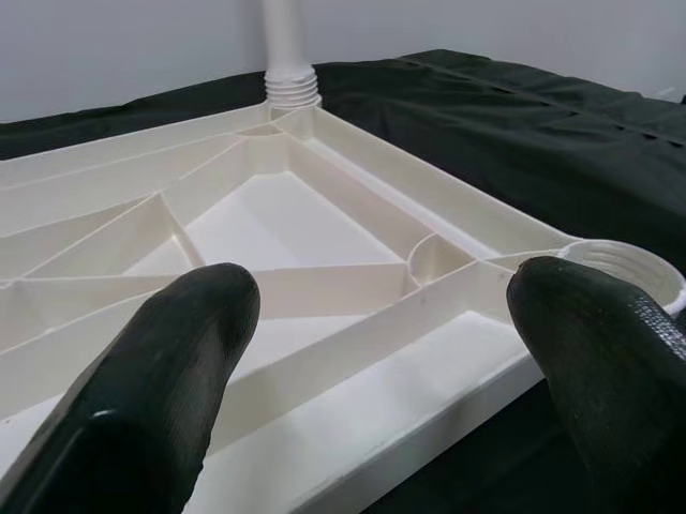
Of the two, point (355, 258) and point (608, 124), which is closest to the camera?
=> Point (355, 258).
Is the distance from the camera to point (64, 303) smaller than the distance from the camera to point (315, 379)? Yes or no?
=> No.
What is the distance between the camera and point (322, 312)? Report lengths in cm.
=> 21.3cm.
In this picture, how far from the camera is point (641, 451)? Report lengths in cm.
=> 6.2cm.
